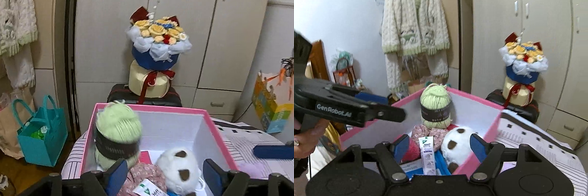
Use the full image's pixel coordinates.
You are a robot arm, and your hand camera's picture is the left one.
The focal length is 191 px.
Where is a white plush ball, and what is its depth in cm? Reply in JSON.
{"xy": [179, 167], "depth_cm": 28.7}
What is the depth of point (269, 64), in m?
0.955
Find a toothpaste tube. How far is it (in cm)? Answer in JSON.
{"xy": [159, 194], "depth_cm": 25.7}
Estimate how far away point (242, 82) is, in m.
1.164
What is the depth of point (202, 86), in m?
1.123
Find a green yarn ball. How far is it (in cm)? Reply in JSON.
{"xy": [118, 134], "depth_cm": 26.4}
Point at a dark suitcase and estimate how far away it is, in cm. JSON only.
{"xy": [120, 91], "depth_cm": 89.0}
